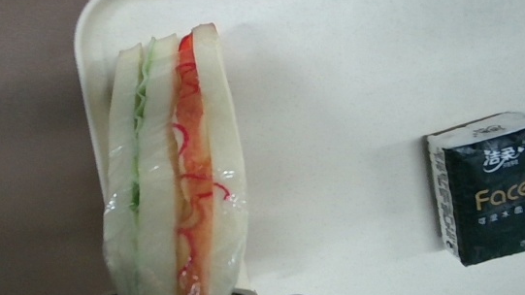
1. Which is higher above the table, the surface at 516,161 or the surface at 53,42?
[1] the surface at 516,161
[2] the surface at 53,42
1
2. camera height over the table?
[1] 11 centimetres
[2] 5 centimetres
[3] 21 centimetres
3
